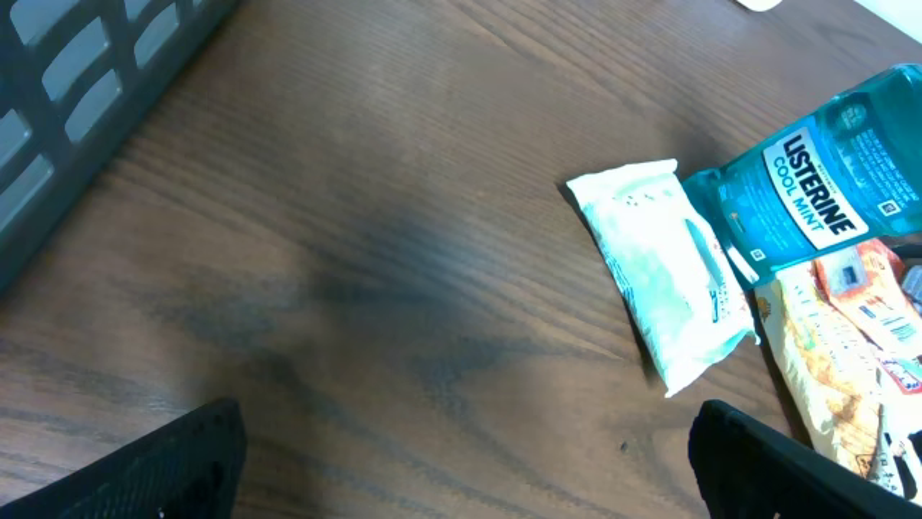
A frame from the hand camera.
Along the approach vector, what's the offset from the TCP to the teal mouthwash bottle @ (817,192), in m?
~0.145 metres
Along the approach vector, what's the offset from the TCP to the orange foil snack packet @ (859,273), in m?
~0.189 metres
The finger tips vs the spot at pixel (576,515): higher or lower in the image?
Higher
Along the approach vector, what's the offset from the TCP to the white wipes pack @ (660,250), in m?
~0.147 metres
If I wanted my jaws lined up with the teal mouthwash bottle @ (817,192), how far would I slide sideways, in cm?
17.1 centimetres right
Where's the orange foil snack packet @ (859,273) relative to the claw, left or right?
Right
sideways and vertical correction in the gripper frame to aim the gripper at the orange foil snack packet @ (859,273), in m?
0.251 metres right / 0.064 metres down
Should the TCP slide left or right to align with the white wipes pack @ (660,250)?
Right
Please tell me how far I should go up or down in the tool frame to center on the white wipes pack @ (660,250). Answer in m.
0.028 metres down
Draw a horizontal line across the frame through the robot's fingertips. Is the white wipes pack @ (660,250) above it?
Yes
